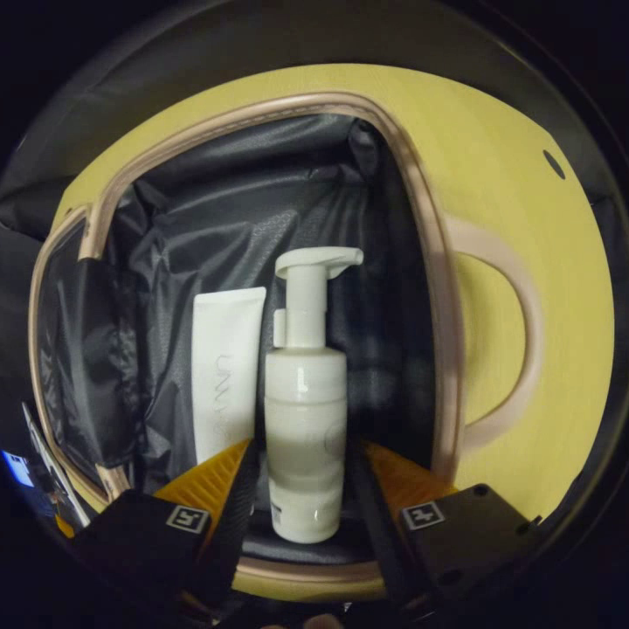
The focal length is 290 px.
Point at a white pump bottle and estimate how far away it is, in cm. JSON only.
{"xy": [305, 419], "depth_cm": 11.4}
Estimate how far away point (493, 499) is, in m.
0.063
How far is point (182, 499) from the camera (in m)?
0.081
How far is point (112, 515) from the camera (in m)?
0.058
